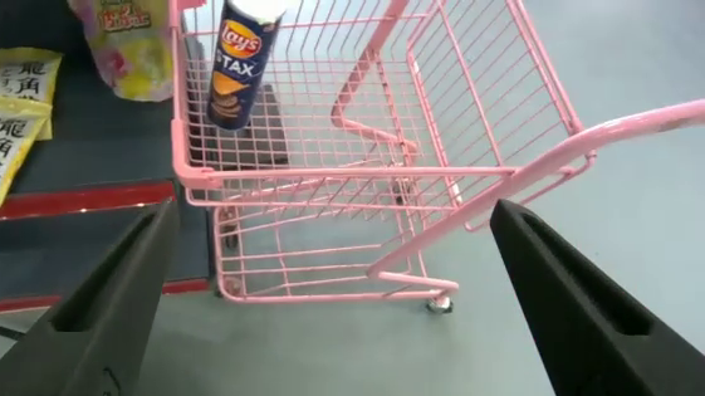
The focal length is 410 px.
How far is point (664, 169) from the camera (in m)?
1.423
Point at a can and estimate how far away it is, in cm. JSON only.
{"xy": [250, 20], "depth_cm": 43.5}
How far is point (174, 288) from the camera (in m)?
1.025
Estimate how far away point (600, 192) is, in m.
1.349
